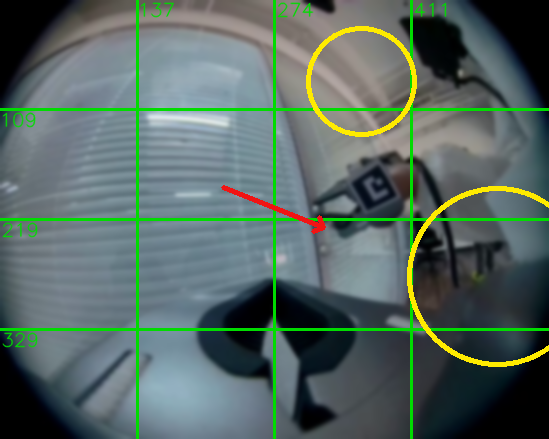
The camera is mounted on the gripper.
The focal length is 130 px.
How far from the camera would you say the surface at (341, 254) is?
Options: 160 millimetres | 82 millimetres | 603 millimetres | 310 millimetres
310 millimetres
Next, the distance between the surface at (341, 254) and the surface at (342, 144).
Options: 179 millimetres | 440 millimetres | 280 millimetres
440 millimetres
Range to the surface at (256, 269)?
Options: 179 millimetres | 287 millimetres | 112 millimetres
179 millimetres
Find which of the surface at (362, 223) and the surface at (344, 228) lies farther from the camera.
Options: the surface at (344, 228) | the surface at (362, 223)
the surface at (344, 228)
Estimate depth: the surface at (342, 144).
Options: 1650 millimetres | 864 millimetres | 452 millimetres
452 millimetres
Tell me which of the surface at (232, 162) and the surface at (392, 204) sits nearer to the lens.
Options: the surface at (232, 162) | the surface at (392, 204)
the surface at (392, 204)
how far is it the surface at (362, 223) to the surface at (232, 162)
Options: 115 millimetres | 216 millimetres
216 millimetres
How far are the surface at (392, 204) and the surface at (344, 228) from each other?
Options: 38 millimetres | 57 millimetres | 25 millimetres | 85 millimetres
85 millimetres
